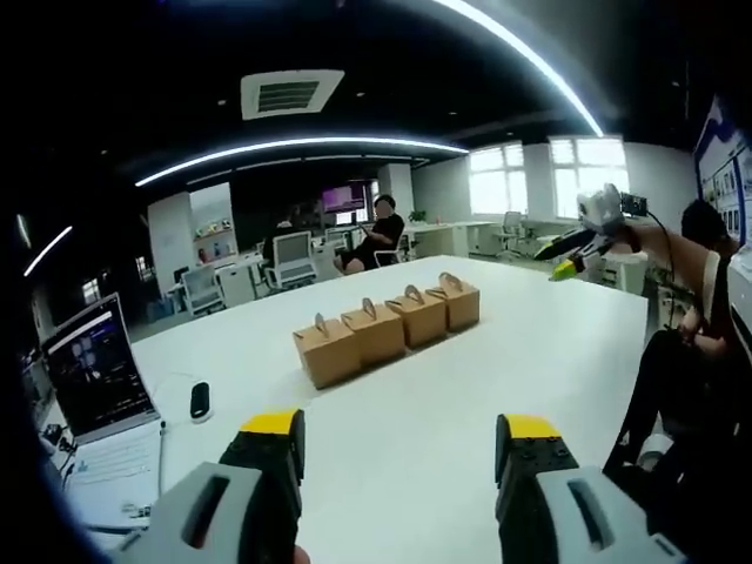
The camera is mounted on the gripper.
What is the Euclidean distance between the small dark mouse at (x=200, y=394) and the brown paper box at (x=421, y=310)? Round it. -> 49 centimetres
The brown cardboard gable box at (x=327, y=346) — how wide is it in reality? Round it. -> 10 centimetres
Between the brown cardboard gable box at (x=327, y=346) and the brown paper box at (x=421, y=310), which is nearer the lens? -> the brown cardboard gable box
